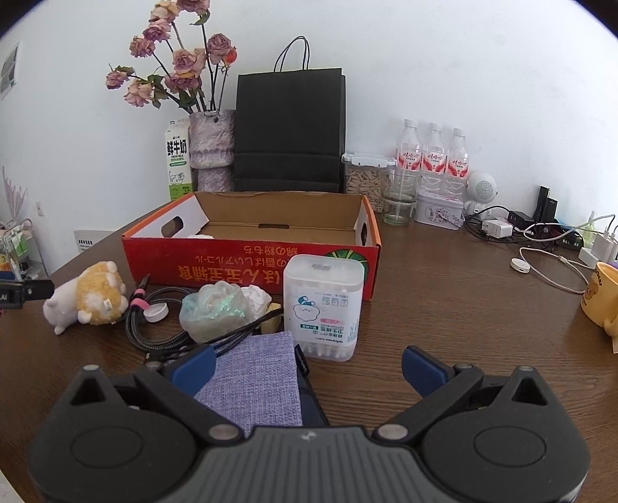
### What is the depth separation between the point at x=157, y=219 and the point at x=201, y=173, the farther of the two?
Around 0.275m

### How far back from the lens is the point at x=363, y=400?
Around 0.215m

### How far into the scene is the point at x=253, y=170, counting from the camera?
Around 0.638m

